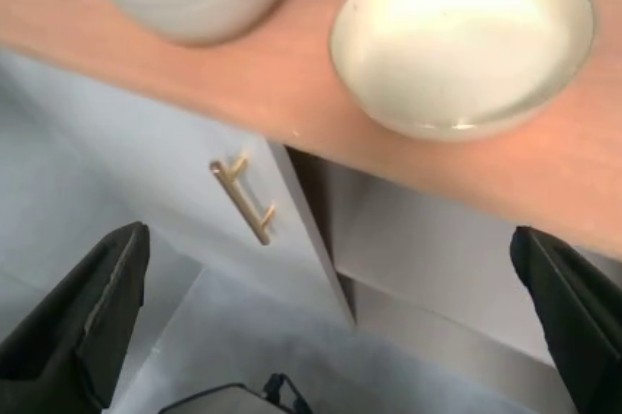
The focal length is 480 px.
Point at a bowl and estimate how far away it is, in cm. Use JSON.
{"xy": [454, 57], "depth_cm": 30.2}
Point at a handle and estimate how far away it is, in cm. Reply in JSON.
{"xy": [224, 173], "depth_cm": 41.6}
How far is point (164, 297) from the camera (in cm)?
108.3
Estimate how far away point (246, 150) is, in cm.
40.1
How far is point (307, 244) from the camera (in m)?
0.560
